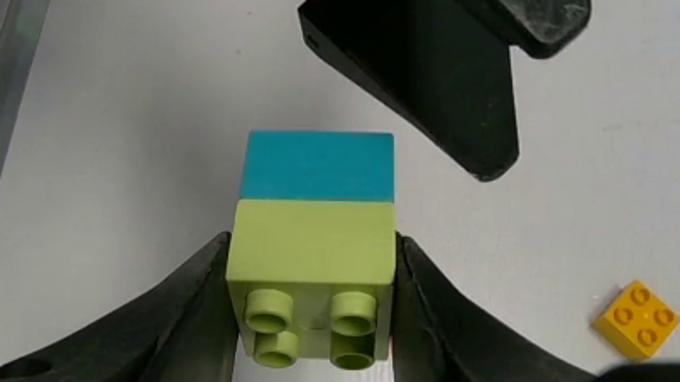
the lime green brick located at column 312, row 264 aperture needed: 3.1 cm
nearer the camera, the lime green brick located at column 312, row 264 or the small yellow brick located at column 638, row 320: The lime green brick
